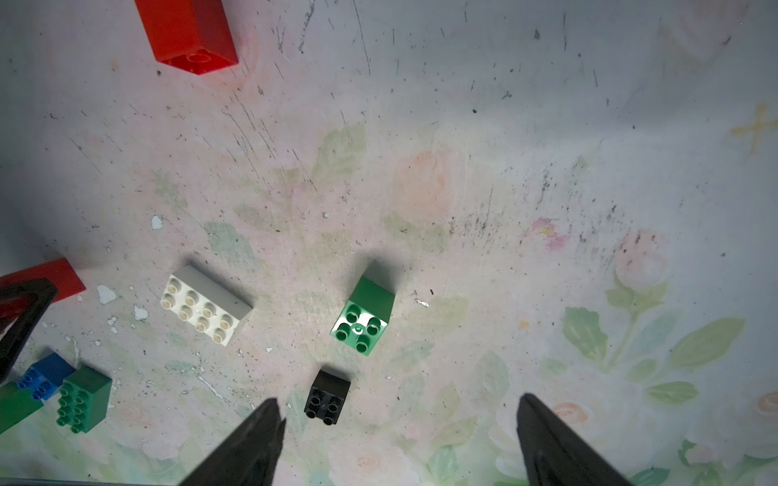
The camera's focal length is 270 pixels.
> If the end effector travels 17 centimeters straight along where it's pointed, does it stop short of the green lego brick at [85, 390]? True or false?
false
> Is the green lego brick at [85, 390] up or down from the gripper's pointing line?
down
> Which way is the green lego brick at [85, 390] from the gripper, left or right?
left
